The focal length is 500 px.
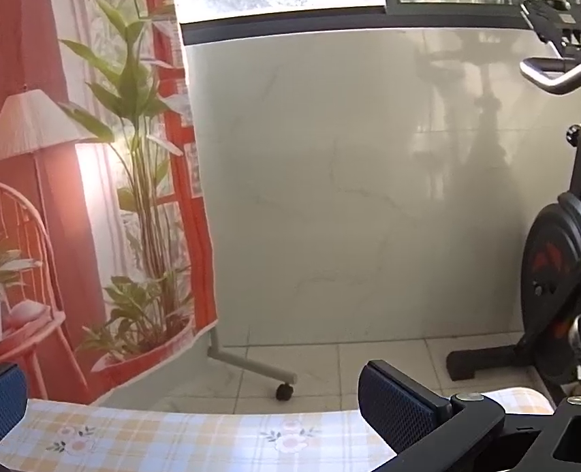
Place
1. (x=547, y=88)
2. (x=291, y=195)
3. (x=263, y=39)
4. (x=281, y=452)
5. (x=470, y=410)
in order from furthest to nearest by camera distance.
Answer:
(x=291, y=195) → (x=263, y=39) → (x=547, y=88) → (x=281, y=452) → (x=470, y=410)

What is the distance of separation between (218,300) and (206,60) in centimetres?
72.8

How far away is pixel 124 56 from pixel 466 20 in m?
0.976

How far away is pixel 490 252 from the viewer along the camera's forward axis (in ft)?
5.069

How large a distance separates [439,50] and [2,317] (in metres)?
1.316

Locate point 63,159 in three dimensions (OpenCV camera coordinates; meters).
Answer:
(-0.459, -0.160, 0.963)

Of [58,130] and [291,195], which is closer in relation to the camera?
[58,130]

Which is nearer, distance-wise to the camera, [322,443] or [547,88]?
[322,443]

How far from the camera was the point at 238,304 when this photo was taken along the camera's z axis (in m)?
1.588

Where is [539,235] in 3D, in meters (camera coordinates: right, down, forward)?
(0.703, -0.005, 1.306)

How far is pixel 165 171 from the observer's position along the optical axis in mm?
1222

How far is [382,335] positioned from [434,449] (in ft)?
5.292

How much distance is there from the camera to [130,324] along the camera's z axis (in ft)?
3.859

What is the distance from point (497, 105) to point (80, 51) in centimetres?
116.0

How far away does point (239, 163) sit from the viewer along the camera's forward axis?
145.9 centimetres

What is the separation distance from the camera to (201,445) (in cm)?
57.8

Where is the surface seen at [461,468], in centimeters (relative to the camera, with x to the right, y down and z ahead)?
(2.9, 3.7, 7.4)

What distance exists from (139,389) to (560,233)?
1.159 m

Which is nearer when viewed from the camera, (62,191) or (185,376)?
(62,191)

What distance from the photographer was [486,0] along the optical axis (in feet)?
4.832

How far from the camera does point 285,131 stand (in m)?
1.436

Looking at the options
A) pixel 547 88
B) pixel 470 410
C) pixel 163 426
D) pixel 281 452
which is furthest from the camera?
pixel 547 88

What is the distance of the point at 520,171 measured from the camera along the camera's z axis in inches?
57.92
